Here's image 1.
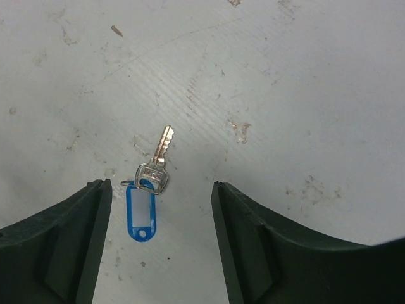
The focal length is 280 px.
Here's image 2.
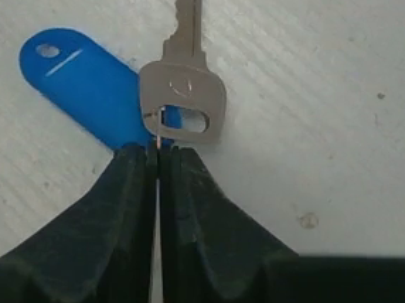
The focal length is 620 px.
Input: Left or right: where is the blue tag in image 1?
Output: left
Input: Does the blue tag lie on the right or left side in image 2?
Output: left
